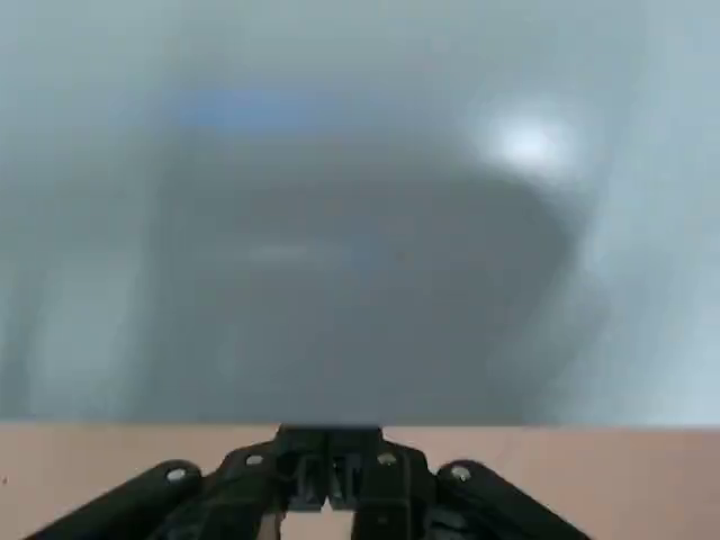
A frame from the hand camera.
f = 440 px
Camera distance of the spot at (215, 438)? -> Around 0.45 metres.
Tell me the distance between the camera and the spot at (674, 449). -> Around 0.41 metres.
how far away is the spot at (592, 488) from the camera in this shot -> Around 0.42 metres.
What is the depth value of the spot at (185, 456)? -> Around 0.45 metres.
